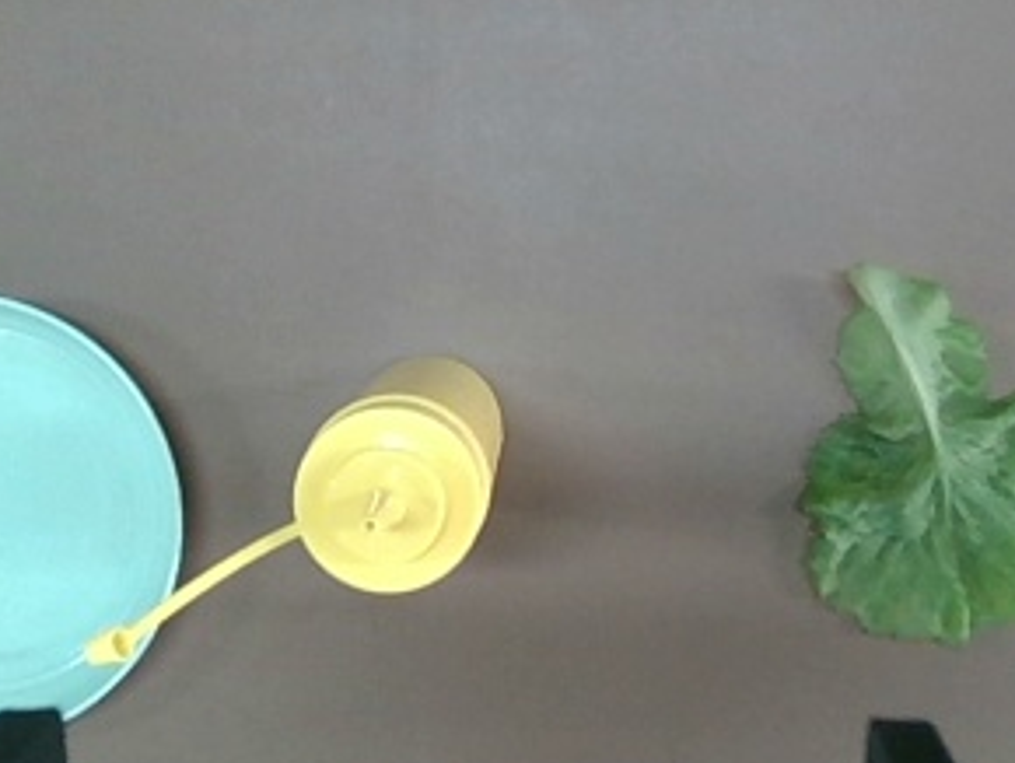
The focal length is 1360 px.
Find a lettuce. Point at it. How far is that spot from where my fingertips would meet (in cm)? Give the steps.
Where the fingertips would meet: pixel (479, 754), depth ≈ 16.4 cm
Lettuce: pixel (936, 484), depth ≈ 58.4 cm
Ahead = object depth − fingertip depth = 58.4 − 16.4 = 42.0 cm
Right of the fingertips ≈ 16.9 cm
Down from the fingertips ≈ 3.7 cm
Straight-line distance = √(ahead² + right² + down²) = √(42.0² + 16.9² + 3.7²) = 45.4 cm
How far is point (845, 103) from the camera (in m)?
0.599
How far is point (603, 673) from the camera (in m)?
0.607
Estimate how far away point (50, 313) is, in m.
0.605
